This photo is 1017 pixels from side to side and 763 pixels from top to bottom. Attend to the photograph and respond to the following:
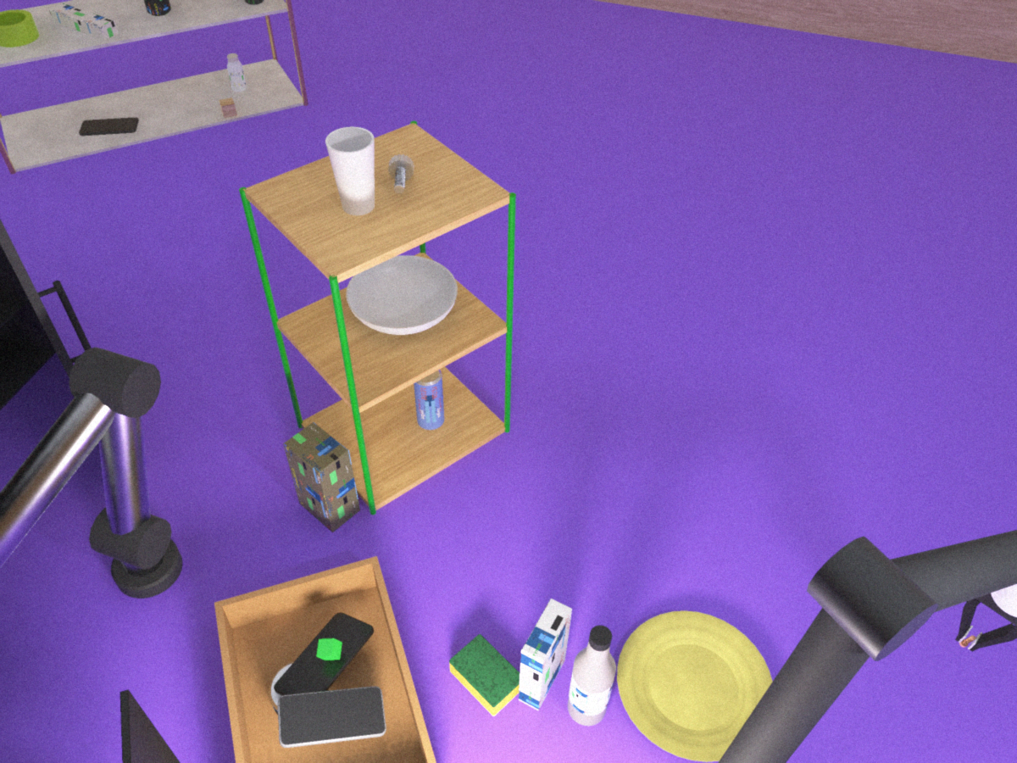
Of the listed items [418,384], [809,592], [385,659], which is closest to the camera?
[809,592]

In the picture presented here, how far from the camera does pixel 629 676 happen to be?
1.357 metres

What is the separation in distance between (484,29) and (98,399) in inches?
82.62

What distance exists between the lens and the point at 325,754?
1.280m

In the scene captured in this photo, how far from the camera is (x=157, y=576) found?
144.0cm

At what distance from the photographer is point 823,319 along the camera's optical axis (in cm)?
194.5

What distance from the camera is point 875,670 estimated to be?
1384 mm

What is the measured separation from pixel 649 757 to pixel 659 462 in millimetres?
555

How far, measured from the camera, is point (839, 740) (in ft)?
4.290

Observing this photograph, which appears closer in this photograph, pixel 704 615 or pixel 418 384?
pixel 704 615

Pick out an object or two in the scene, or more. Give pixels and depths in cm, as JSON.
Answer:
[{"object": "plate", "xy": [691, 682], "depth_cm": 136.1}]

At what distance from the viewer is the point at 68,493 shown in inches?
62.68

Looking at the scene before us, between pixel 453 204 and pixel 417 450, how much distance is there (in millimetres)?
545

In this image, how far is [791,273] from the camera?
2.052 metres

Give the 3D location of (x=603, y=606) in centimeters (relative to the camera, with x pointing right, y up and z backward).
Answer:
(15.9, -37.5, -145.3)

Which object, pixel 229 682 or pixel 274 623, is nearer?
pixel 229 682

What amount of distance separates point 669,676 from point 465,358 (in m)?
0.779

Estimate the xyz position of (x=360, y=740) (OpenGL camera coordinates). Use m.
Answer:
(-0.219, -0.532, -1.294)
